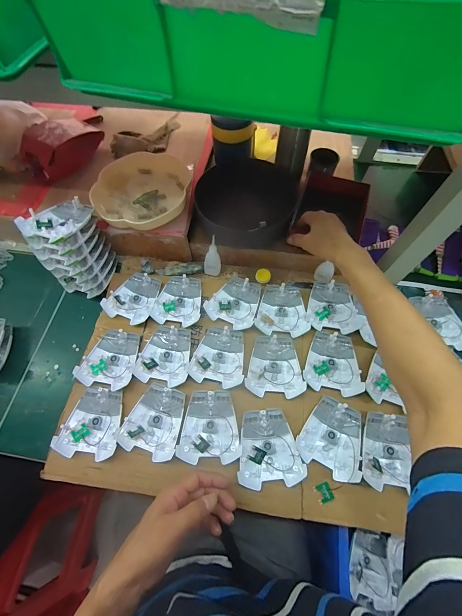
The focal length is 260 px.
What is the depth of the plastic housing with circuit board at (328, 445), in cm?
42.4
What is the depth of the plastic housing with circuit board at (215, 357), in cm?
49.0
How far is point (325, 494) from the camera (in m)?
0.40
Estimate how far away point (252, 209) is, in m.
0.55
